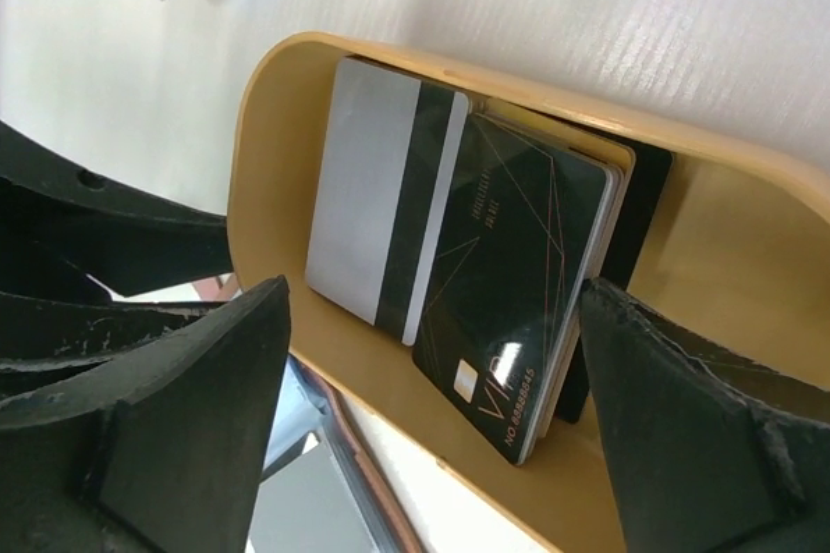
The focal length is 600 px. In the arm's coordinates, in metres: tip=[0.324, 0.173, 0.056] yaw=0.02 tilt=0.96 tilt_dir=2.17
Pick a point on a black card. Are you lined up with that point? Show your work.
Black card: at (525, 205)
Where the gripper would land if lowered straight down: (481, 273)
Gap right in the image ≈ 0.015 m
Gap up in the image ≈ 0.020 m
Image right, in the arm's axes = (cos(yaw), sin(yaw)) = (cos(0.02), sin(0.02)) = (1.000, 0.020)
Image up, in the arm's axes = (-sin(yaw), cos(yaw)) = (-0.020, 1.000)
Move = gap right × image right + gap up × image up = 0.015 × (1.000, 0.020) + 0.020 × (-0.020, 1.000) = (0.015, 0.020) m
Target = tip + move = (0.324, 0.173) + (0.015, 0.020) = (0.339, 0.193) m
Length of the move = √(0.015² + 0.020²) = 0.025 m
Lined up (within 0.02 m)? 0.025 ≥ 0.02, so no
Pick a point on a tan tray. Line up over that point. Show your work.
Tan tray: at (768, 270)
Where the gripper would land if lowered straight down: (481, 273)
Gap right in the image ≈ 0.068 m
Gap up in the image ≈ 0.007 m
Image right, in the arm's axes = (cos(yaw), sin(yaw)) = (cos(0.02), sin(0.02)) = (1.000, 0.020)
Image up, in the arm's axes = (-sin(yaw), cos(yaw)) = (-0.020, 1.000)
Move = gap right × image right + gap up × image up = 0.068 × (1.000, 0.020) + 0.007 × (-0.020, 1.000) = (0.068, 0.008) m
Target = tip + move = (0.324, 0.173) + (0.068, 0.008) = (0.392, 0.181) m
Length of the move = √(0.068² + 0.008²) = 0.068 m
Already lined up (within 0.02 m)? 0.068 ≥ 0.02, so no
